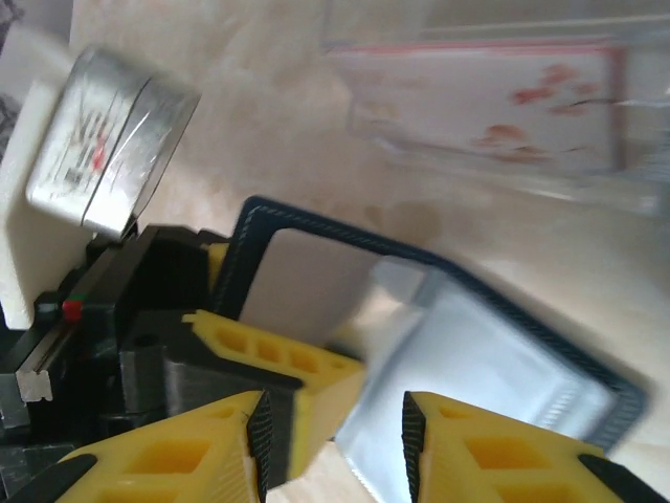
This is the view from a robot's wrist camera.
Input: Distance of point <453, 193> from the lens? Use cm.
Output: 16
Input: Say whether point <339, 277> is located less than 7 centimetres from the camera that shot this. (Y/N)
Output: N
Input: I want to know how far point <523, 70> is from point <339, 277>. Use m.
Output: 0.08
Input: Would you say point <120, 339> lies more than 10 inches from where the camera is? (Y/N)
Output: N
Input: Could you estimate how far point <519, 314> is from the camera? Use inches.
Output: 6
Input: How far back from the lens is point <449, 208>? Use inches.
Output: 6
